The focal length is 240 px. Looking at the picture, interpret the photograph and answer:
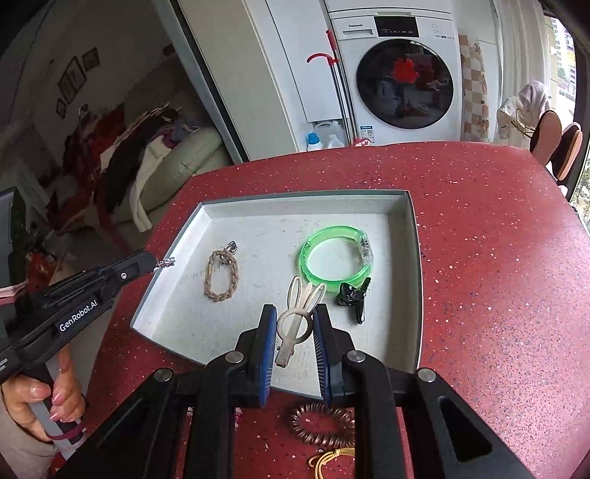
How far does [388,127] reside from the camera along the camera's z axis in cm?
107.7

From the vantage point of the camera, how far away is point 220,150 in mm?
1106

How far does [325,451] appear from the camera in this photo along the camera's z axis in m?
0.125

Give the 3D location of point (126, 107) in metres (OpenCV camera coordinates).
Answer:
(-1.263, -1.027, 1.234)

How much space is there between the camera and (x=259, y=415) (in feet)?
0.518

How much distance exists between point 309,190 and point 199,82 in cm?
92.7

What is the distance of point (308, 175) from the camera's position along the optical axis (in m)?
0.370

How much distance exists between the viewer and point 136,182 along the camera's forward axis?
874 mm

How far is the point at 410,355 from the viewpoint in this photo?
0.145 m

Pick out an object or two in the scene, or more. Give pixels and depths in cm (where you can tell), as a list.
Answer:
- beige rabbit-ear hair clip (299, 321)
- yellow elastic (330, 465)
- table (491, 260): 18.6 cm
- white tray (173, 283): 28.5 cm
- green bangle (334, 256)
- braided tan bracelet (222, 276)

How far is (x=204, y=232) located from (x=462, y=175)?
400 millimetres

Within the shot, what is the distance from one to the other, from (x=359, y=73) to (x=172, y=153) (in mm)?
940

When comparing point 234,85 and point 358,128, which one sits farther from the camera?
point 358,128

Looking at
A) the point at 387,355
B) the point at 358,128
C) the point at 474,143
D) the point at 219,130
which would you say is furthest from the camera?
the point at 358,128

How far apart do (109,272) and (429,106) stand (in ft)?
4.340

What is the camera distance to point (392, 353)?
164 mm

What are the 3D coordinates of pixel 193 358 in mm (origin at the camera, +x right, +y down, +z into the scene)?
(-106, 122, 205)

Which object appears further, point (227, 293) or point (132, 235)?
point (132, 235)
